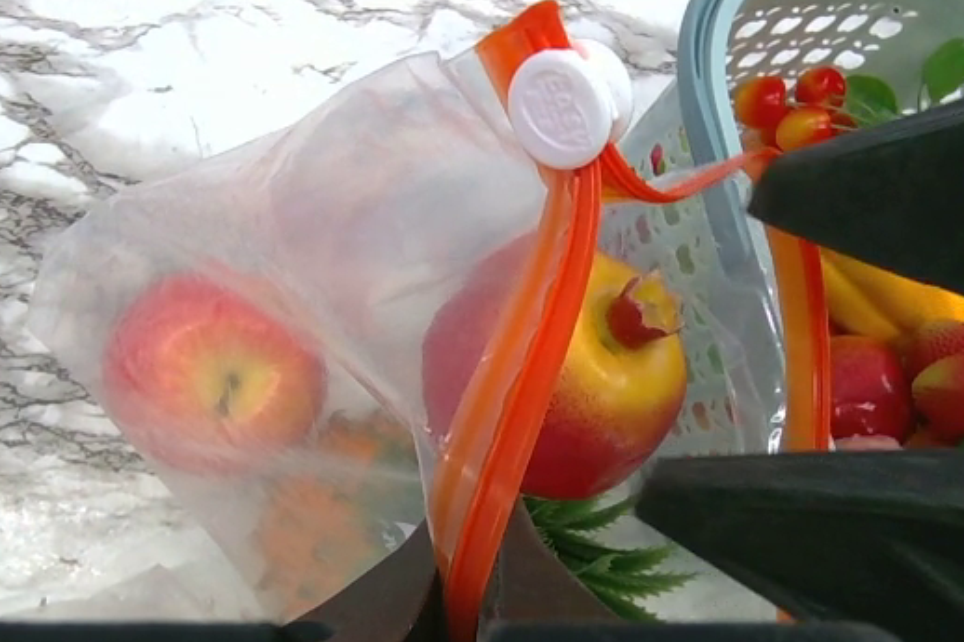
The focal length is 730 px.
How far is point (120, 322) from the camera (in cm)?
31.5
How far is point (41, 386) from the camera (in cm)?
31.0
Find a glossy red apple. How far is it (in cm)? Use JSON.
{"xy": [216, 414], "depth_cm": 31.4}
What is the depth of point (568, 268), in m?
0.109
